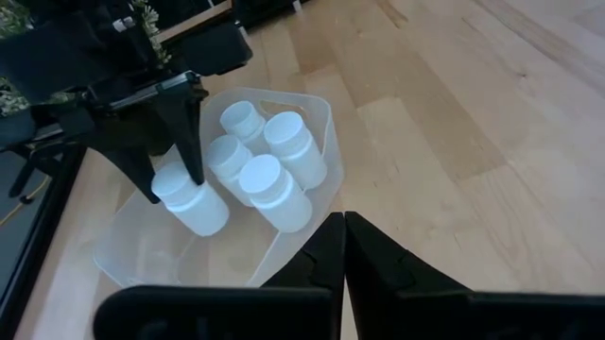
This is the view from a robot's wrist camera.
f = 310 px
> Am I right that the bottle at [280, 201] is wider than 7.2 cm?
No.
> As seen in the photo, which lies farther from the camera: the translucent basket at [149, 253] or the bottle at [280, 201]?
translucent basket
